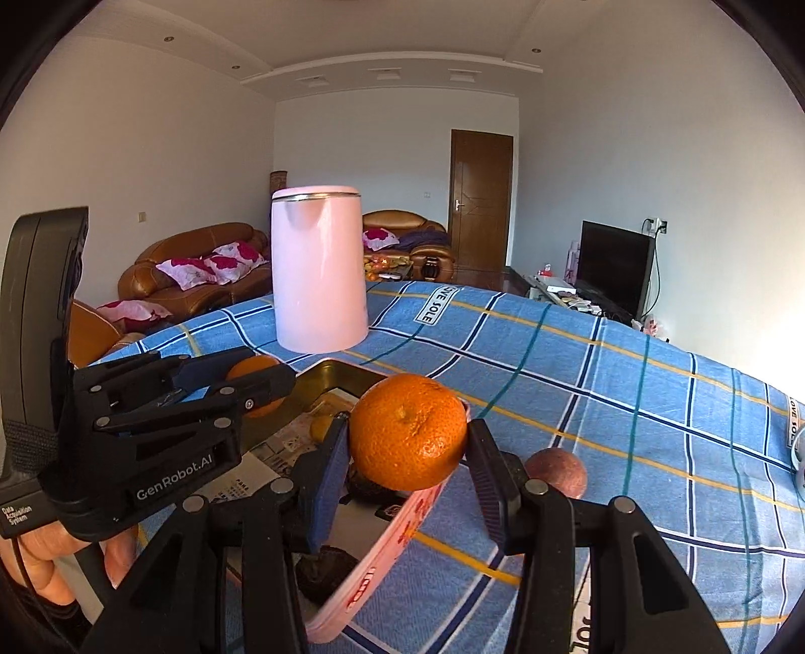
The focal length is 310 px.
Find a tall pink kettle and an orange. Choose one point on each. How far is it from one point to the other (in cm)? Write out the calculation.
Tall pink kettle: pixel (317, 223), depth ~ 33.2 cm
Orange: pixel (409, 423), depth ~ 10.3 cm
Offset in the image plane ~ 20.0 cm
Depth offset = 33.2 - 10.3 = 22.9 cm
Distance = sqrt(offset in the image plane**2 + depth offset**2) = sqrt(20.0**2 + 22.9**2) = 30.4 cm
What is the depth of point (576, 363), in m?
0.336
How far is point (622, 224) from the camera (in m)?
1.508
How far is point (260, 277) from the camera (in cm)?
235.9
